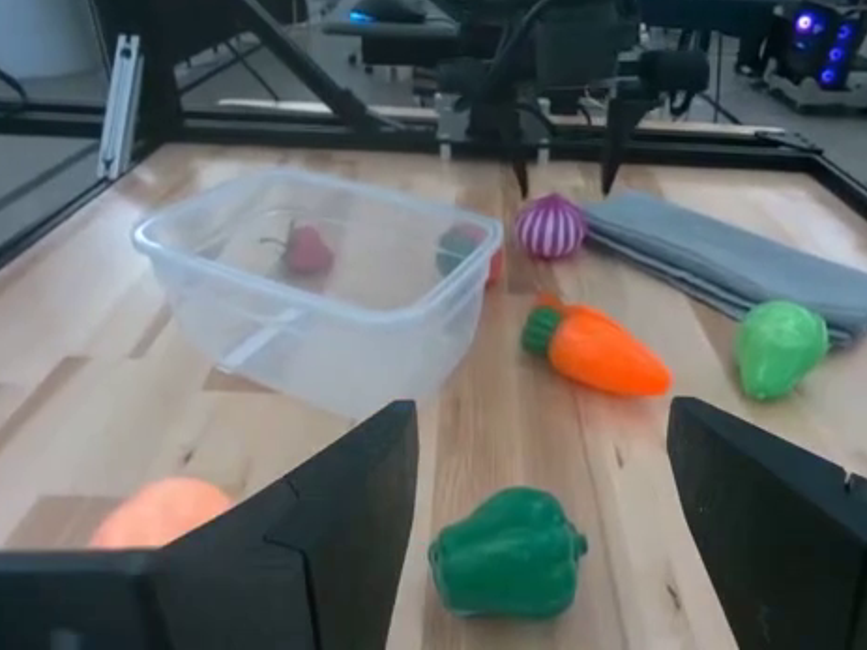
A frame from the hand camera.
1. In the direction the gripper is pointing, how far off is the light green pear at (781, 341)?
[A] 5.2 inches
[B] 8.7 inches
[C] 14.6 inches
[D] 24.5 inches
B
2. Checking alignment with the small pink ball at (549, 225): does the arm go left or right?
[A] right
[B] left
A
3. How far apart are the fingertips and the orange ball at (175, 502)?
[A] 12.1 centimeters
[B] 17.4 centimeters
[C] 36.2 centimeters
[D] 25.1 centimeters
B
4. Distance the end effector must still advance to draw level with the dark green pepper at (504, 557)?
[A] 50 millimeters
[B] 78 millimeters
B
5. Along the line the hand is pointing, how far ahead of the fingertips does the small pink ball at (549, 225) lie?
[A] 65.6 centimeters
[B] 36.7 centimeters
B
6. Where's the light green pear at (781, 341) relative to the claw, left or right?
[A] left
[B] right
B
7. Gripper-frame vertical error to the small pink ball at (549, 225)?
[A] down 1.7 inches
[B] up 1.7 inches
A
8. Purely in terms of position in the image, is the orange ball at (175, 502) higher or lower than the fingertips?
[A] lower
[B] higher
A
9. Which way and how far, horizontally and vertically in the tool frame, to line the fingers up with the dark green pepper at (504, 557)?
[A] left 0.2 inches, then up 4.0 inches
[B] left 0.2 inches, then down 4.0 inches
B
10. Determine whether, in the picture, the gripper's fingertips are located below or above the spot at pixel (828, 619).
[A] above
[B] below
A
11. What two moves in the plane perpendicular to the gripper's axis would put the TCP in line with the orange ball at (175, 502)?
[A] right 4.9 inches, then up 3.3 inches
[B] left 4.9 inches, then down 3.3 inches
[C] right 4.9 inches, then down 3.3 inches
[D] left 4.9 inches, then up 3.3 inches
B
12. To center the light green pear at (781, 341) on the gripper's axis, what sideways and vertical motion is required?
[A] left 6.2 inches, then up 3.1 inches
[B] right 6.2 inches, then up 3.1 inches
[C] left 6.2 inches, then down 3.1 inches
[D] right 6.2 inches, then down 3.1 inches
D
